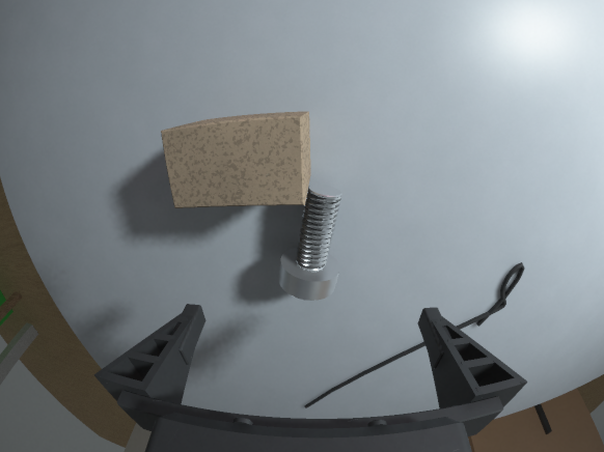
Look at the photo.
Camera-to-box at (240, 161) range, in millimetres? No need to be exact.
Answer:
Roughly 112mm.
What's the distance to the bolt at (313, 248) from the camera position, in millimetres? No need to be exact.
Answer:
Roughly 157mm.
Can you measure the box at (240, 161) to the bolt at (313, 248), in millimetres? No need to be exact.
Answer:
Roughly 69mm.
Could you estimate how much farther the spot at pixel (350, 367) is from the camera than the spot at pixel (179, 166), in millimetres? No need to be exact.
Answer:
Roughly 133mm.
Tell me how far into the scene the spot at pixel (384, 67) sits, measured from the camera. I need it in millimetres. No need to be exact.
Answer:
Roughly 135mm.
